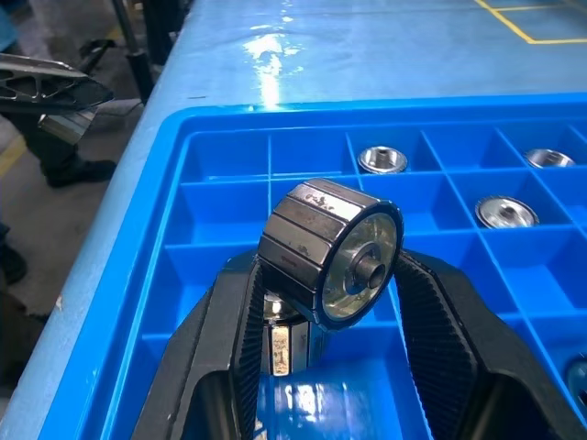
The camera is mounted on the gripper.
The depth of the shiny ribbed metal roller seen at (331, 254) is 8 centimeters.
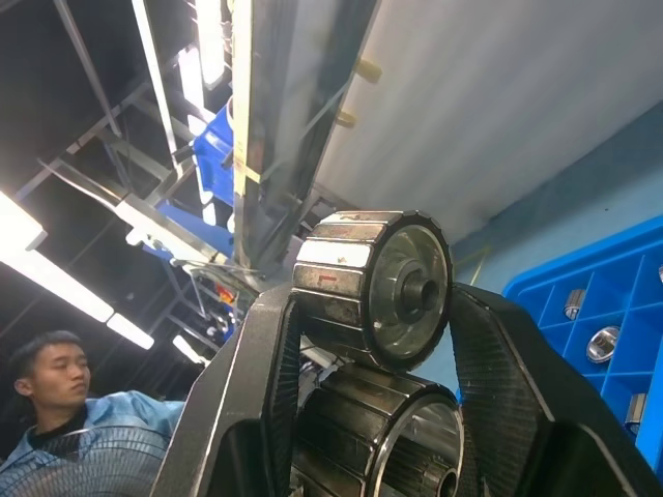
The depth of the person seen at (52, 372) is 93 centimeters.
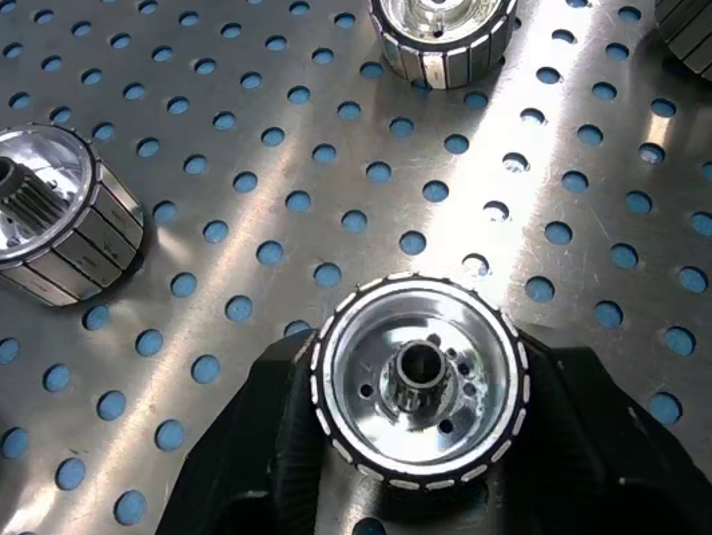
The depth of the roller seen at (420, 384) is 9 centimeters.
